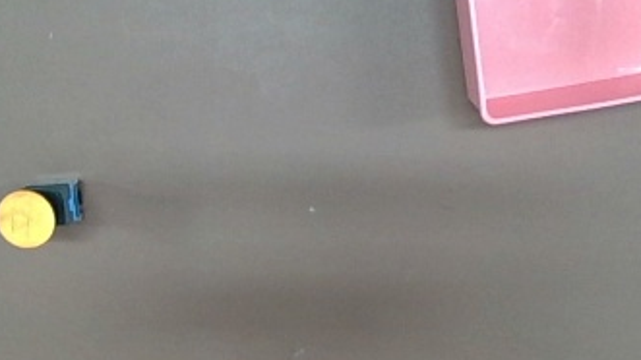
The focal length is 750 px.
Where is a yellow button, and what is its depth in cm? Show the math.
Location: (24, 215)
Edges: (26, 190), (26, 246)
Size in pixels = 246 - 190 = 56 px
Actual size ≈ 3.7 cm
Distance = focal length · actual size / size in pixels = 750 · 3.7 / 56 = 49.6 cm
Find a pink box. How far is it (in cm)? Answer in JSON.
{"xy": [583, 18], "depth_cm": 52.1}
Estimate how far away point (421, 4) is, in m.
0.53
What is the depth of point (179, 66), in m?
0.55
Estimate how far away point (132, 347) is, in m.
0.59
